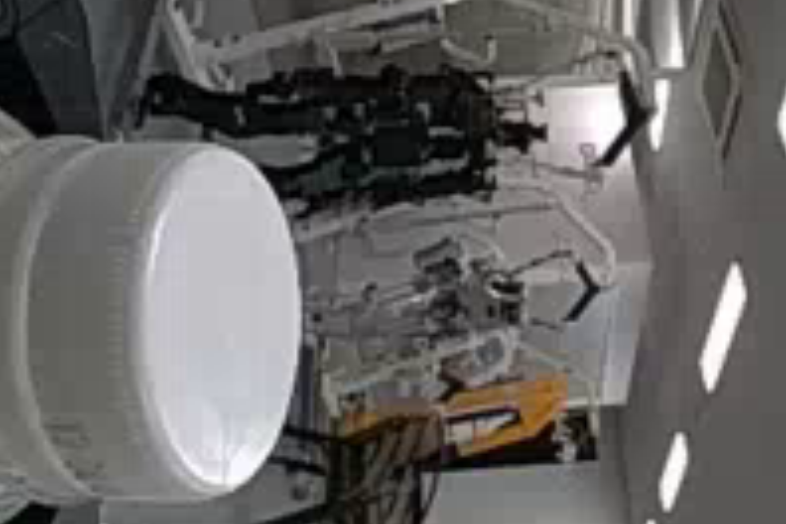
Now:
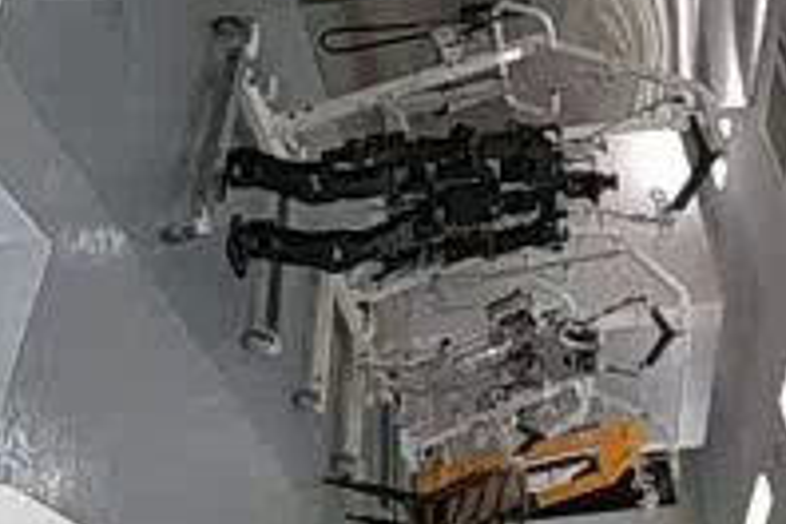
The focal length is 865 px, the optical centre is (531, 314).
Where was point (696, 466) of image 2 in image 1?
[618, 423]
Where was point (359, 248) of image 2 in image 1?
[282, 185]
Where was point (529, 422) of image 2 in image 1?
[452, 371]
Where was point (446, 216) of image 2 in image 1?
[373, 157]
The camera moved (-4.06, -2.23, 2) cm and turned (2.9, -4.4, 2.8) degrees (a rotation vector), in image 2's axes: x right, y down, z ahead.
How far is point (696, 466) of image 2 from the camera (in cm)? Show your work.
Same point in image 1: (618, 423)
Lens distortion: small
With the camera's turn undone = (618, 423) rotated by (-2.9, 4.4, -2.8) degrees = (693, 463)
Disparity in x = 693 - 696 = -3 px, too small to triangulate
Depth ~ 886.3 cm
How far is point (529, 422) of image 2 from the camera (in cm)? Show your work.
Same point in image 1: (452, 371)
Lens distortion: small
With the camera's turn undone = (452, 371) rotated by (-2.9, 4.4, -2.8) degrees = (522, 417)
Disparity in x = 522 - 529 = -7 px, too small to triangulate
Depth ~ 485.2 cm
